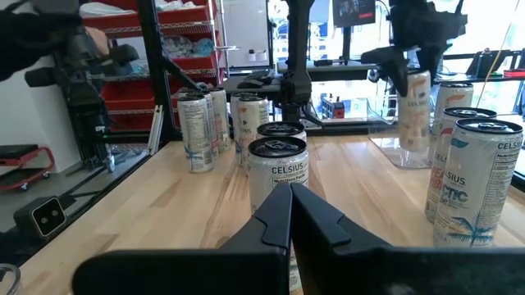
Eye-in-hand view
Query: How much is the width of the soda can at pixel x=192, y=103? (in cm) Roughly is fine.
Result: 5 cm.
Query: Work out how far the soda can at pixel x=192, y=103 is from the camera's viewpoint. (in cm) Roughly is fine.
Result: 51 cm.
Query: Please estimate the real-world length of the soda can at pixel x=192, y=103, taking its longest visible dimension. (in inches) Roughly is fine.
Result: 6 in.
